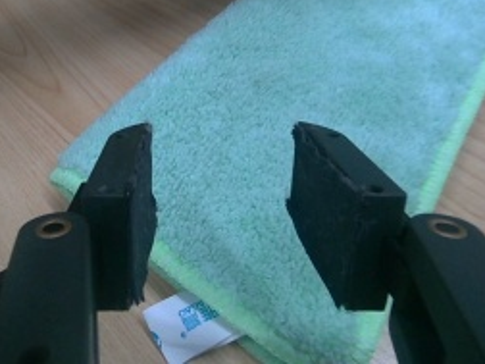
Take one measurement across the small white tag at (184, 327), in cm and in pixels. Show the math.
Real size ≈ 2.2 cm
Endpoints: (155, 342), (215, 312)
Apparent size = √((215 − 155)² + (342 − 312)²) = 67 px
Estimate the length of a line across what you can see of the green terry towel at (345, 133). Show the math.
Real size ≈ 13.2 cm
Endpoints: (175, 54), (444, 179)
Apparent size = √((444 − 175)² + (179 − 54)²) = 297 px
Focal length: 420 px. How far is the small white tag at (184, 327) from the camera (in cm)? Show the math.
Depth = focal length × real size ÷ apparent size = 420 × 2.2 ÷ 67 = 13.8 cm
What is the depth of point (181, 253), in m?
0.154
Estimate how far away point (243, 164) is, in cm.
17.4
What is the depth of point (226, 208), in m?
0.164
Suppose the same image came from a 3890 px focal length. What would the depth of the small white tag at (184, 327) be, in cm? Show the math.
Depth = focal length × real size ÷ apparent size = 3890 × 2.2 ÷ 67 = 127.7 cm
